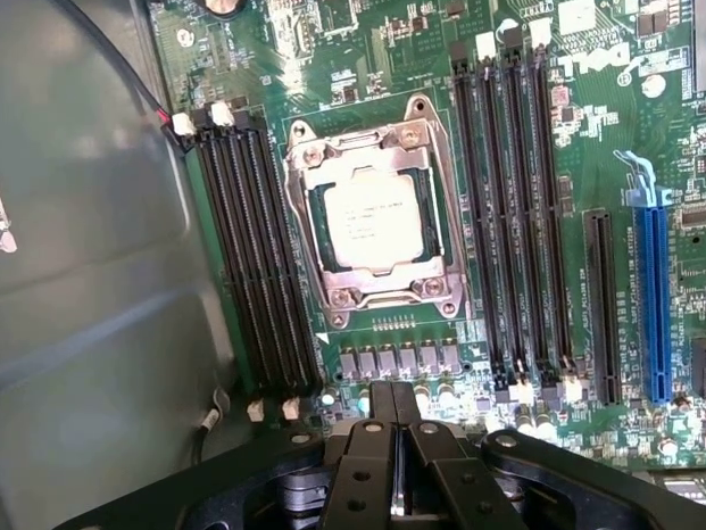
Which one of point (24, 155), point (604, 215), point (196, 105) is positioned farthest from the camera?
point (196, 105)

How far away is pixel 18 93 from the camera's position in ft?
0.481

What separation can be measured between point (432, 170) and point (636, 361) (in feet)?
0.429

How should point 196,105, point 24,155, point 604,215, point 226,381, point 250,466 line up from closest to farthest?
point 250,466, point 24,155, point 604,215, point 196,105, point 226,381

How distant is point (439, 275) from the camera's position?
210 mm

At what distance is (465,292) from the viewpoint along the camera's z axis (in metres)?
0.213

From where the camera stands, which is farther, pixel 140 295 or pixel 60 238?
pixel 140 295

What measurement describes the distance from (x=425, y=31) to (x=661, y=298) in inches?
5.99

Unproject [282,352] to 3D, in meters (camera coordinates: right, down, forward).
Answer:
(-0.038, 0.047, 0.242)

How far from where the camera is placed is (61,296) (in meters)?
0.153

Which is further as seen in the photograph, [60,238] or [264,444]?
[60,238]

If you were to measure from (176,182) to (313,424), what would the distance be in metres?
0.150

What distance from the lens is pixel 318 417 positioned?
0.816 ft

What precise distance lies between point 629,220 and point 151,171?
21.5 cm

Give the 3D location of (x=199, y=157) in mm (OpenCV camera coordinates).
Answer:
(-76, -53, 223)

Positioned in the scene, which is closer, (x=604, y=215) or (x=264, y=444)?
(x=264, y=444)

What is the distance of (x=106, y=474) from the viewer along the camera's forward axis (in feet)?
0.537

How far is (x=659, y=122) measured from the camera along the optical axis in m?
0.182

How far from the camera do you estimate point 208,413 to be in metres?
0.231

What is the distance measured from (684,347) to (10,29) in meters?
0.293

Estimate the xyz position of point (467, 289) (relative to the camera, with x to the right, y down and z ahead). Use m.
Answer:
(0.054, 0.012, 0.212)

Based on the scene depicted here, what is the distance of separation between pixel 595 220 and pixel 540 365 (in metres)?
0.071

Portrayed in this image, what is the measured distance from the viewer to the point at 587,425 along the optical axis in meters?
0.218
